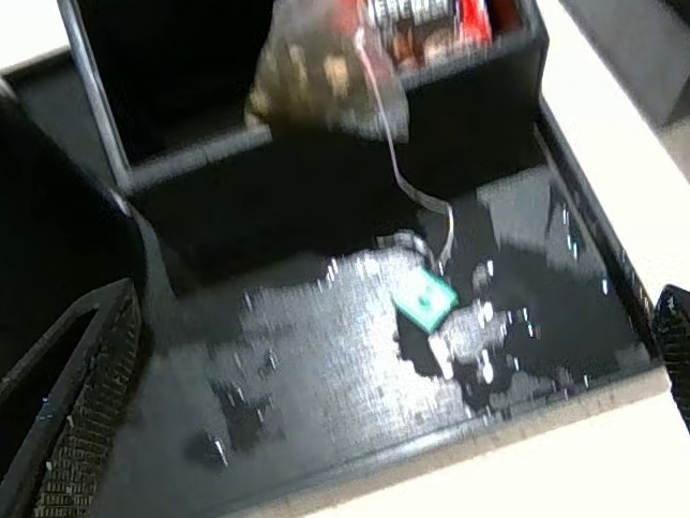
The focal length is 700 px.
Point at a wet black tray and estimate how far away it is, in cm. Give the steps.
Location: (299, 391)
Opposite edges: (302, 227), (376, 467)
Apparent span = √((376 − 302)² + (467 − 227)²) = 251 px
True span ≈ 10.4 cm
Depth = focal length × true span / apparent span = 700 × 10.4 / 251 = 29.0 cm
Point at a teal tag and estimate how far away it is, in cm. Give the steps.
Location: (422, 295)
Opposite edges: (401, 280), (446, 315)
Apparent span = √((446 − 401)² + (315 − 280)²) = 57 px
True span ≈ 2.3 cm
Depth = focal length × true span / apparent span = 700 × 2.3 / 57 = 28.2 cm
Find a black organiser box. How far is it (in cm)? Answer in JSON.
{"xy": [165, 5], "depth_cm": 27.3}
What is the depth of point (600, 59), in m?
0.304
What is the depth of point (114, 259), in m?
0.284
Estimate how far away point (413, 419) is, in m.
0.267
